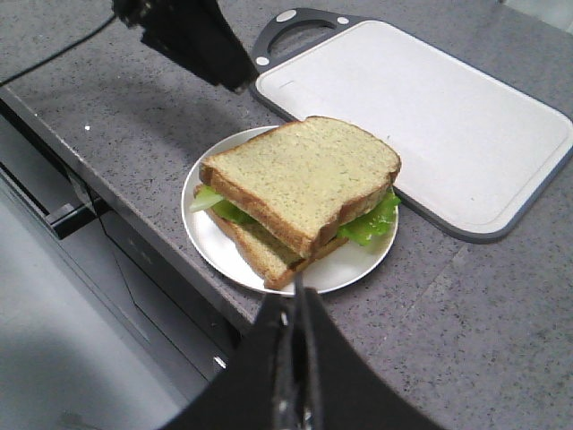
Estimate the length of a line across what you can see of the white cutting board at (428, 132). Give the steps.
Physical size ~ 30.8 cm
Opposite edges: (287, 59), (539, 190)
Size in the image = sqrt((539 - 287)**2 + (190 - 59)**2) = 284 px
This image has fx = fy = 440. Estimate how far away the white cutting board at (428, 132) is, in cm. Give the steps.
Depth = focal length * physical size / size in the image = 440 * 30.8 / 284 = 47.7 cm
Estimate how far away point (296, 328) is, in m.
0.094
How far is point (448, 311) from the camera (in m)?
0.343
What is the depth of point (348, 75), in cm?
52.1
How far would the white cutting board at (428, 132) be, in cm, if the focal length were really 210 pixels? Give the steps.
Depth = focal length * physical size / size in the image = 210 * 30.8 / 284 = 22.8 cm
